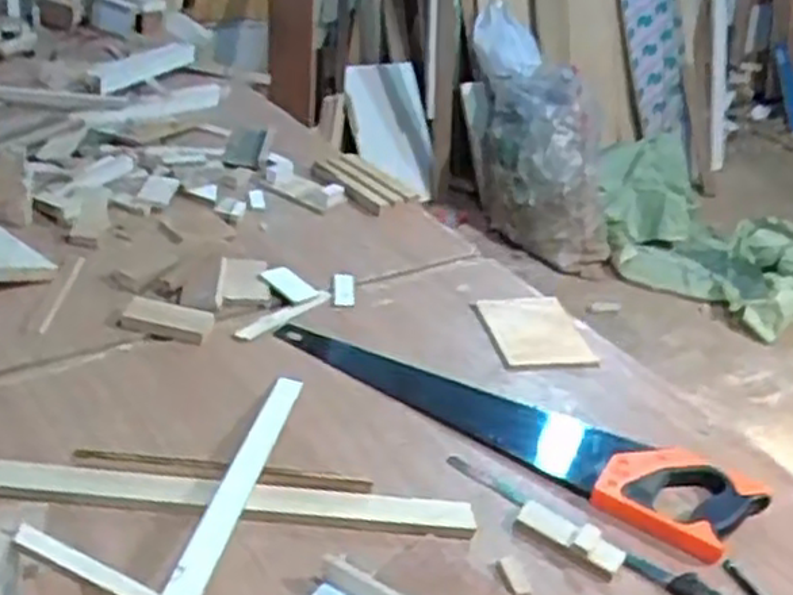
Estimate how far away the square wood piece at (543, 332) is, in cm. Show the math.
Edge pixels: (474, 304), (598, 362)
Real span ≈ 16.6 cm
Span in pixels = sqrt((598 - 474)^2 + (362 - 304)^2) = 137 px
Focal length ≈ 900 px
Depth = focal length * real span / span in pixels = 900 * 16.6 / 137 = 109.1 cm
